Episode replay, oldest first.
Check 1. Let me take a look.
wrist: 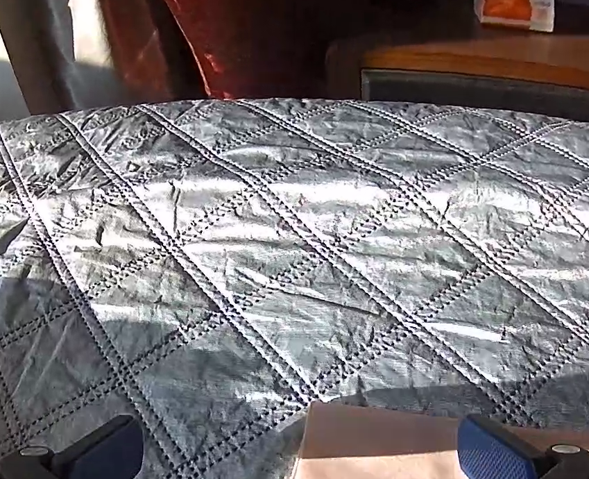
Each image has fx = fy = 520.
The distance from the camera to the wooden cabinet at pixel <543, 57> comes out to 67.7 centimeters.
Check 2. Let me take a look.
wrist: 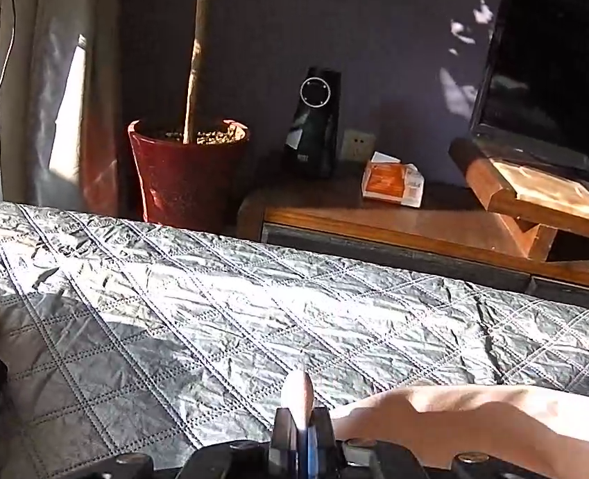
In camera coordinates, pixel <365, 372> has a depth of 40.4 centimeters.
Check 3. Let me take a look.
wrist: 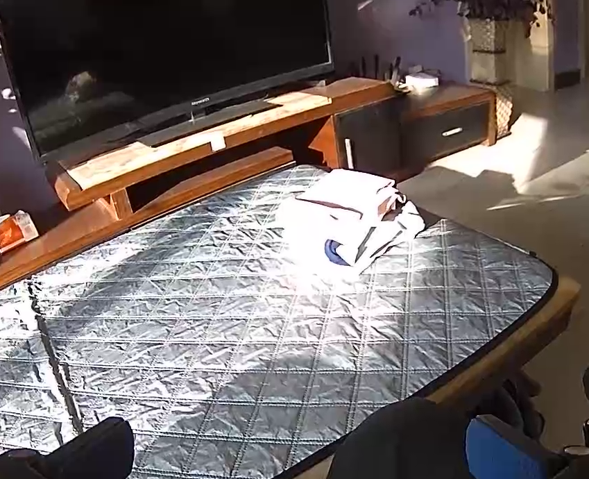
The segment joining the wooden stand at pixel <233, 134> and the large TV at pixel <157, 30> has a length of 39.5 centimeters.
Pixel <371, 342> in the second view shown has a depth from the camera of 44.0 centimeters.
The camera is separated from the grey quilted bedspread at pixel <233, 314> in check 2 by 44.3 centimeters.
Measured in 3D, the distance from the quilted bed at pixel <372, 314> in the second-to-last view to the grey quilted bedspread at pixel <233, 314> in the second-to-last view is 12.7 centimeters.
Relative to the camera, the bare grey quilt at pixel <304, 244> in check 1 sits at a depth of 22.7 centimeters.
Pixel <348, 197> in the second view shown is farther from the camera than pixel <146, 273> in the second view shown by 63.6 centimeters.
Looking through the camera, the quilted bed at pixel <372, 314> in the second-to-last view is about 47.0 centimeters away.
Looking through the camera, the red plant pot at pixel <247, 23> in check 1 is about 69.7 centimeters away.
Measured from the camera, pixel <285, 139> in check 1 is 28.4 centimeters away.
